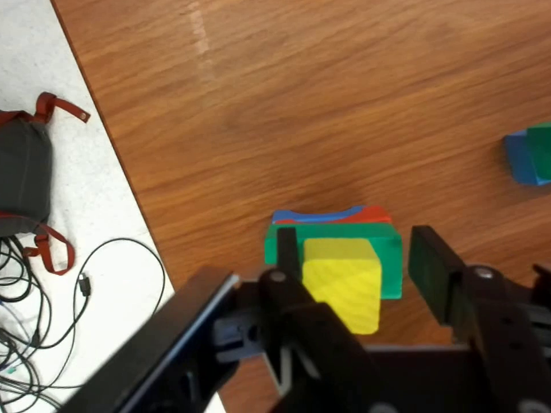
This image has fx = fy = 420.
(1) How far away does the yellow cube at (x=348, y=284) sit from the point where this was shot? Tell me briefly.
Solution: Close to 15.6 cm.
(2) Which is nearer to the camera, would you say: pixel (x=96, y=324) or pixel (x=457, y=198)? Answer in a sentence.
Solution: It looks like pixel (x=457, y=198) is nearer.
(3) what is distance of pixel (x=446, y=210) to the camera
Tell me briefly.
Solution: Estimated at 26.2 cm.
(4) Of the two, pixel (x=98, y=276) and pixel (x=177, y=201), which one is farther back? Answer in a sentence.
Solution: I think pixel (x=98, y=276).
(5) Let me know whether pixel (x=101, y=293) is farther from the camera than 270 cm.
Solution: nope
(6) Camera-to-pixel (x=21, y=125) range? Tell me briefly.
Solution: Approximately 98.8 cm.
(7) Estimate, in the real 3D scene, the distance from the yellow cube at (x=348, y=284) to pixel (x=21, y=125). Answer in a sentence.
Solution: They're about 105.4 cm apart.
(8) Give me the direct distance from pixel (x=101, y=293) to pixel (x=98, y=276). Tell me briefly.
Solution: 4.6 cm or so.
